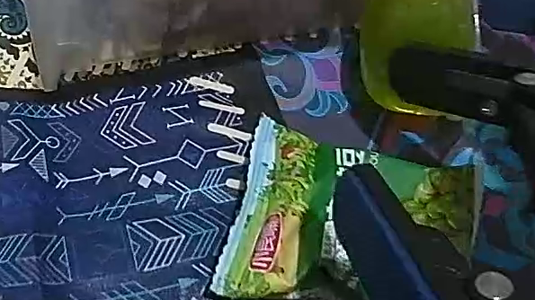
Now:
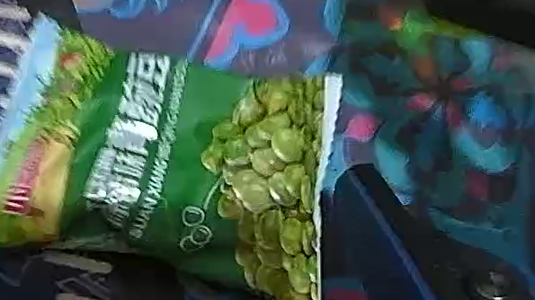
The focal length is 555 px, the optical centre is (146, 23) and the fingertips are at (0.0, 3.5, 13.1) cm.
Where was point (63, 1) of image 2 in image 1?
[269, 101]
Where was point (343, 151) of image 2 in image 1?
[482, 224]
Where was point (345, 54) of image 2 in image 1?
[483, 148]
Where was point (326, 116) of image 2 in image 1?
[476, 196]
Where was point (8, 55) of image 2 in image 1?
[231, 144]
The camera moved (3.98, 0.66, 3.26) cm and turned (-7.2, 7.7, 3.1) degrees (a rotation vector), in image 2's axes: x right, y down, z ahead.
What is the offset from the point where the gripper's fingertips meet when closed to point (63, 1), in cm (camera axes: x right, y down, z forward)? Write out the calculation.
In image 1: (269, 101)
Lens distortion: small
Without the rotation = (269, 101) rotated by (7.2, -7.7, -3.1) degrees = (194, 25)
Parallax in x = 194 - 63 = 131 px
Pixels from centre = 194 - 146 = 48 px
Depth = (focal length × move right - pixels from centre × move ahead) / parallax = (555 × 3.98 - 48 × 3.26) / 131 = (2208.9 - 156.48) / 131 = 2052.42 / 131 = 15.7 cm
Right of the camera = (x - centre x) × depth / focal length = (63 - 146) × 15.7 / 555 = -2.3 cm
Down from the camera = (y - centre y) × depth / focal length = (1 - 23) × 15.7 / 555 = -0.6 cm
Offset = (right, down, depth) - fingertips = (-2.3, -0.6, 15.7) - (0.0, 3.5, 13.1) = (-2.3, -4.1, 2.6) cm
If I closed now, would that point be between the fingertips? no
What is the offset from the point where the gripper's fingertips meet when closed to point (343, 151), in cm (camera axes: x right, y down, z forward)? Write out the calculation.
In image 1: (482, 224)
Lens distortion: too large to triangulate
Estimated depth ≈ 13.6 cm
Right of the camera ≈ 5.2 cm
Down from the camera ≈ 3.4 cm
Offset = (right, down, depth) - fingertips = (5.2, 3.4, 13.6) - (0.0, 3.5, 13.1) = (5.2, -0.1, 0.5) cm
If I closed now, would that point be between the fingertips? no
